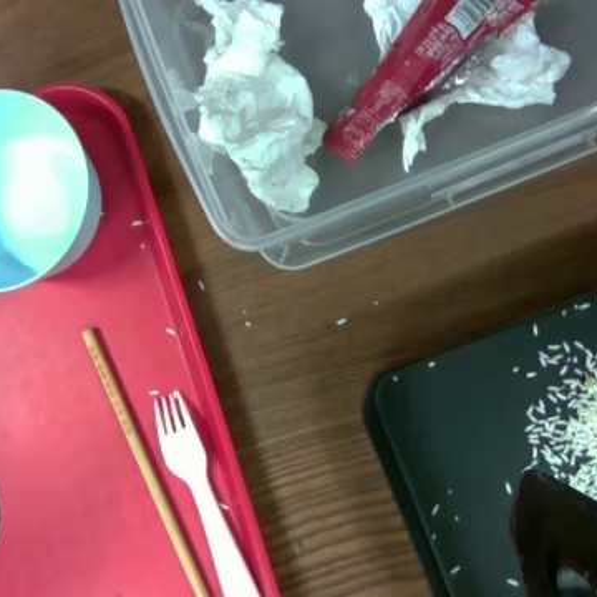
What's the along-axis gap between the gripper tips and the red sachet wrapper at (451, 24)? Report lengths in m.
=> 0.255
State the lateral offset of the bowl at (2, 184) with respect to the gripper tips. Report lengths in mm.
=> 170 left
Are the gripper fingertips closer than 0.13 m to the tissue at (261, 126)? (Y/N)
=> N
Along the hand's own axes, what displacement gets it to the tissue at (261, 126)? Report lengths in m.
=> 0.002 right, 0.034 up and 0.233 forward
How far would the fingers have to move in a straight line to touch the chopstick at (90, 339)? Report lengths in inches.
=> 10.7
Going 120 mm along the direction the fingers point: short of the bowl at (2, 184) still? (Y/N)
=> Y
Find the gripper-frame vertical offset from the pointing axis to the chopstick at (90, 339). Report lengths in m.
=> 0.098 down
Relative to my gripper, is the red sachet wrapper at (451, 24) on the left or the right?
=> right
